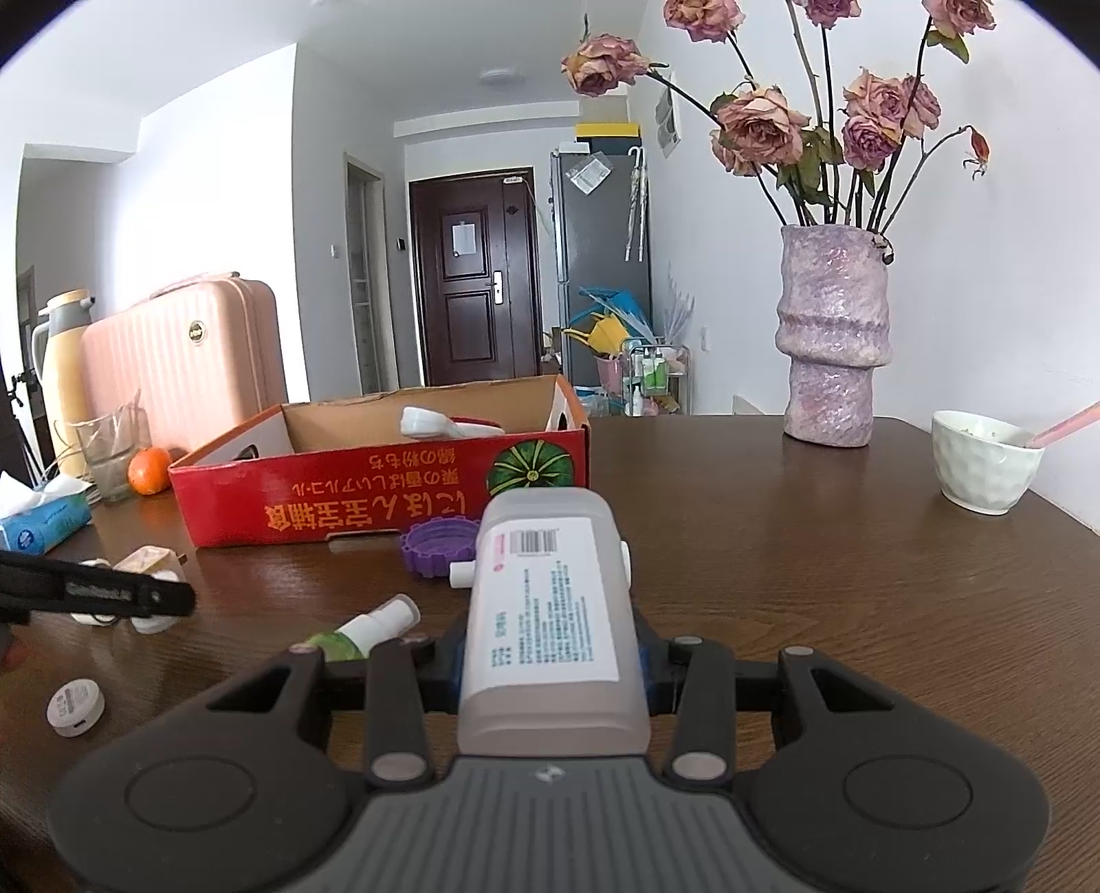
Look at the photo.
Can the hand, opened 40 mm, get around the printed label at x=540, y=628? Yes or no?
Yes.

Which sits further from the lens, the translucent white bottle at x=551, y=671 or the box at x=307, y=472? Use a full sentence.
In terms of distance to the camera, between the box at x=307, y=472 and the translucent white bottle at x=551, y=671 the larger belongs to the box.

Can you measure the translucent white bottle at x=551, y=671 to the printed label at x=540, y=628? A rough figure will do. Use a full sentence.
The vector from the translucent white bottle at x=551, y=671 to the printed label at x=540, y=628 has a length of 11 mm.

